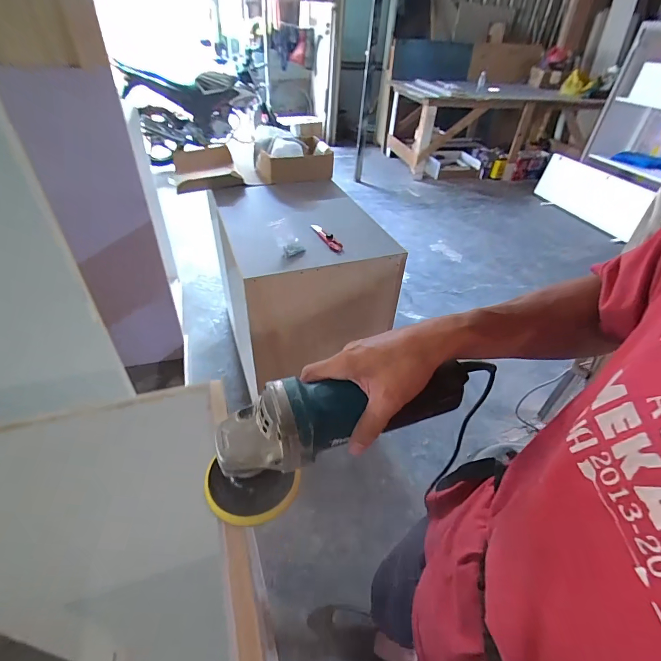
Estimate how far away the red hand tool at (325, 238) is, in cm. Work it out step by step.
Opposite edges: (313, 224), (341, 252)
Actual size across the line of sight ≈ 12.0 cm
Size in pixels = √((341 - 313)² + (252 - 224)²) = 40 px
Focal length ≈ 360 px
Depth = focal length · actual size / size in pixels = 360 · 12.0 / 40 = 108.0 cm
